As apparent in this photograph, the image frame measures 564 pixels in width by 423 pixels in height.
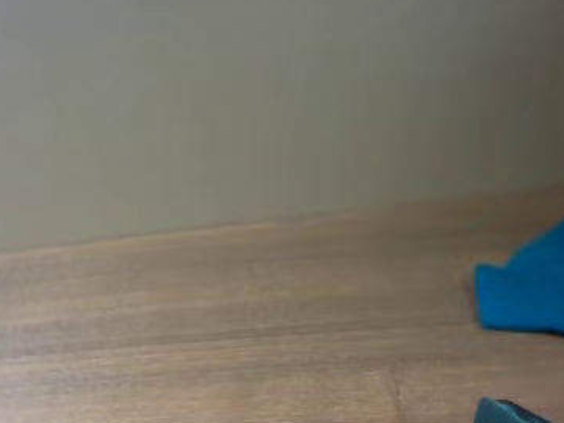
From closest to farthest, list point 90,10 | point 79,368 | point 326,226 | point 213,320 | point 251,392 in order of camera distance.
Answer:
point 251,392 < point 79,368 < point 213,320 < point 90,10 < point 326,226

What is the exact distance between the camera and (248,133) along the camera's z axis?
0.59 metres

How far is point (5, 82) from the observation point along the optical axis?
550 mm

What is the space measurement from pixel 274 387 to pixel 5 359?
0.816 feet

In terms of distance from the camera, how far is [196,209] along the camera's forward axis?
62.5 cm

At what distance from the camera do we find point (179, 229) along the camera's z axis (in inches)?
25.08

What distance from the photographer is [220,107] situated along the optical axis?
575 mm

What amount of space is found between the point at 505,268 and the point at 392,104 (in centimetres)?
22.2

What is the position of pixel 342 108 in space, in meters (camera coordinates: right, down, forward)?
(0.066, -0.114, 0.581)

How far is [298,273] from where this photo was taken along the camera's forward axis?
1.672 feet

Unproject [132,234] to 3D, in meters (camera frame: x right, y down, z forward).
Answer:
(-0.192, 0.029, 0.636)

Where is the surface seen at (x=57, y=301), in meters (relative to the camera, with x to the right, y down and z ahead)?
(-0.235, 0.094, 0.509)

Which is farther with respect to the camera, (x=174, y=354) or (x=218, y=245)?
(x=218, y=245)

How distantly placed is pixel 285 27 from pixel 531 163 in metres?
0.33

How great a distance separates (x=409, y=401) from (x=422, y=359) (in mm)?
46

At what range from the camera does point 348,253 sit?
1.762ft

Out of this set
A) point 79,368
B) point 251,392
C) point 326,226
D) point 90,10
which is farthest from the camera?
point 326,226

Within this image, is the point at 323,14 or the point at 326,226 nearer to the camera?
the point at 323,14

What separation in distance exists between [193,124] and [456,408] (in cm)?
39.9

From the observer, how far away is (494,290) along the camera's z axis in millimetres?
433

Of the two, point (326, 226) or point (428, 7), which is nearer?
point (428, 7)

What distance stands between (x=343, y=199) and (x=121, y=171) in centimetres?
27.1

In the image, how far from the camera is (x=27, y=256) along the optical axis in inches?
24.43
